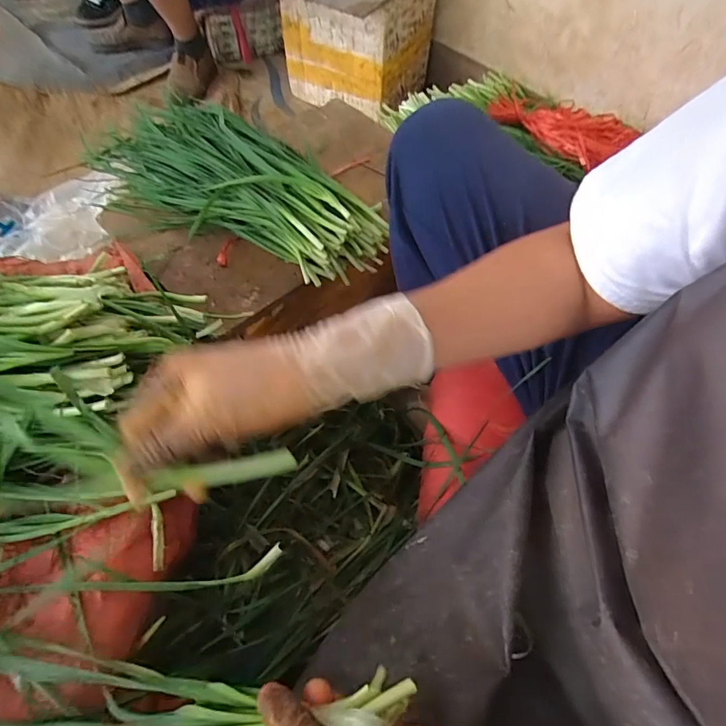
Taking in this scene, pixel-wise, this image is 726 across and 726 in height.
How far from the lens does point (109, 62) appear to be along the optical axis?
1415mm

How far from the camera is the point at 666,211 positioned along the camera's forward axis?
0.25m

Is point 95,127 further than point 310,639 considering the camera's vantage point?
Yes

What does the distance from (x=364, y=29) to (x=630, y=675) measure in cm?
136.7

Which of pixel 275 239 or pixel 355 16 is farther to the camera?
pixel 355 16

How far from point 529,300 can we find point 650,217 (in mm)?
91

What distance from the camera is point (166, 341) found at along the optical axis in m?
0.42

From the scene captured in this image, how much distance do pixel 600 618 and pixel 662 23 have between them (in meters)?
1.26

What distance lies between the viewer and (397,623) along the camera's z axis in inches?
15.13

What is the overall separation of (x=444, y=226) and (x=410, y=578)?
1.127ft

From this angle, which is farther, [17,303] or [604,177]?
[17,303]

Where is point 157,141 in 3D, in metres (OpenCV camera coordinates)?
(-0.314, -0.340, 0.693)

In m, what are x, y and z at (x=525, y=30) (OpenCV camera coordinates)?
(0.423, -0.865, 1.179)

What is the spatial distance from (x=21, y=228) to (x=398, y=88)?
1.04 metres

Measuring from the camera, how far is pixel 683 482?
204 millimetres

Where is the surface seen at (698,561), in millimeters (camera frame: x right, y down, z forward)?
(142, 84, 191)

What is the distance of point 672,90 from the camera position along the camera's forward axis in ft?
3.23

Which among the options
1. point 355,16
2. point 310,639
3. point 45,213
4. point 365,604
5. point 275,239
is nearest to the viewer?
point 365,604

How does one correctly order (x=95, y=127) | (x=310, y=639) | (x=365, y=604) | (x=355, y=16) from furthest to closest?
(x=95, y=127) → (x=355, y=16) → (x=310, y=639) → (x=365, y=604)

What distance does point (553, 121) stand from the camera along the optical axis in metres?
0.97

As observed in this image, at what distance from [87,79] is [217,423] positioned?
163.1cm

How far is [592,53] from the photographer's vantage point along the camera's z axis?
1.06 m

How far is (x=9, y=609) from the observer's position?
36.2 cm
